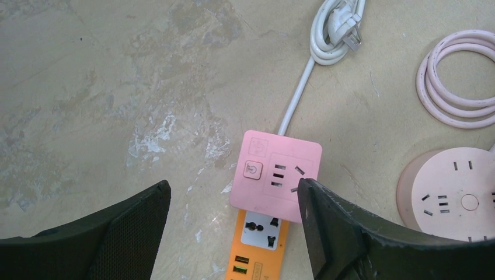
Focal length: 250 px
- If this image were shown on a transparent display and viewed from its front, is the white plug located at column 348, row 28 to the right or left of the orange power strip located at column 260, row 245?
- right
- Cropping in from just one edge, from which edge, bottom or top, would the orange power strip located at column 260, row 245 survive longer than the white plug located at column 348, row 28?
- top
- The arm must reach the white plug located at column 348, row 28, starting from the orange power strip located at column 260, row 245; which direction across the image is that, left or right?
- right
